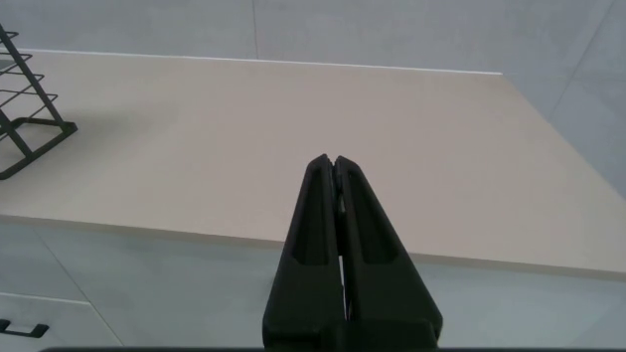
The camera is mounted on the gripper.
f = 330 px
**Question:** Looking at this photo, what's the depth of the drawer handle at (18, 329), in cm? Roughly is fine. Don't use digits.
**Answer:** seventy-one centimetres

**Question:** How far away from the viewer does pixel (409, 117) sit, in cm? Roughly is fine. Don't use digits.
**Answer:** fifty-nine centimetres

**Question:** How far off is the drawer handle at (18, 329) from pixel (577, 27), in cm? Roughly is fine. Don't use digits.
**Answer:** one hundred forty-four centimetres

